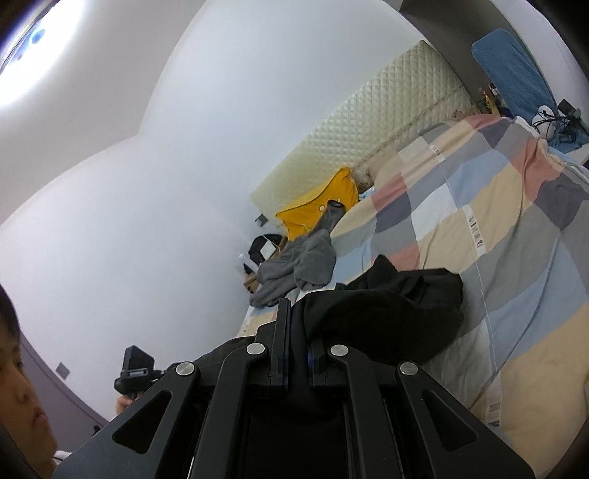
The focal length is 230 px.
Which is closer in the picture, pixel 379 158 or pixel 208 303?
pixel 379 158

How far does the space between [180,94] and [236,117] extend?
663 mm

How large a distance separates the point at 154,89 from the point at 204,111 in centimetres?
74.2

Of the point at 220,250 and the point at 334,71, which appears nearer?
the point at 334,71

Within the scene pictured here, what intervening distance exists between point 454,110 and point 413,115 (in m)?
0.281

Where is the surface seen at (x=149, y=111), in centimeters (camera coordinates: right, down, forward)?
(-145.8, -137.9, 167.8)

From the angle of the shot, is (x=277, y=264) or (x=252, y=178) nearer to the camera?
(x=277, y=264)

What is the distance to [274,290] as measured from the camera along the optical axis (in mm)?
1192

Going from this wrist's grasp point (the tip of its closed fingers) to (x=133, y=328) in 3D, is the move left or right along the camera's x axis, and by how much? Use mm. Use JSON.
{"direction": "left", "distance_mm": 1097}

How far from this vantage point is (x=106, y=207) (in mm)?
1387

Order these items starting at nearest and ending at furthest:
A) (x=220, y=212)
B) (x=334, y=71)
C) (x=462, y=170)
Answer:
(x=462, y=170)
(x=334, y=71)
(x=220, y=212)

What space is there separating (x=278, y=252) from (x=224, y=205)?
745 mm

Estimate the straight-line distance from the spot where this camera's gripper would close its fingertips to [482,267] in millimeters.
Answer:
482

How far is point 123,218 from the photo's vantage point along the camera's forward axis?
1.478 meters

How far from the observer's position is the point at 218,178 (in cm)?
194.5

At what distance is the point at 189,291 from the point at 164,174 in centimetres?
121.0

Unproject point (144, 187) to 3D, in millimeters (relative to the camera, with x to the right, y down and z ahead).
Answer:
(-1363, -544, 1720)

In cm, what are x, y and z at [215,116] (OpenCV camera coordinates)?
(-63.3, -107.5, 157.5)

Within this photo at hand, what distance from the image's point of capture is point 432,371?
1.045 feet

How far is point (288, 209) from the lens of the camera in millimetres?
1627

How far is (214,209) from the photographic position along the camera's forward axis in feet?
7.141

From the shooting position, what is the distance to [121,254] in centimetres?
136.5

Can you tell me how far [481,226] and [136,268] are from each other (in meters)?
1.949

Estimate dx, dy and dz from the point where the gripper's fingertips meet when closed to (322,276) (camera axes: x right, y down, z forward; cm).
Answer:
(12.9, 9.1, 81.4)

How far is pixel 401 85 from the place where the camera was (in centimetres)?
95.5

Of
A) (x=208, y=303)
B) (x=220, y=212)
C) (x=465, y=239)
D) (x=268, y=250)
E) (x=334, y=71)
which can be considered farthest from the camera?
(x=220, y=212)

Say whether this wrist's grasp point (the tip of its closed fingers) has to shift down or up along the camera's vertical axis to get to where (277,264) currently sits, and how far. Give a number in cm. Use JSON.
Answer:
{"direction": "down", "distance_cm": 6.8}
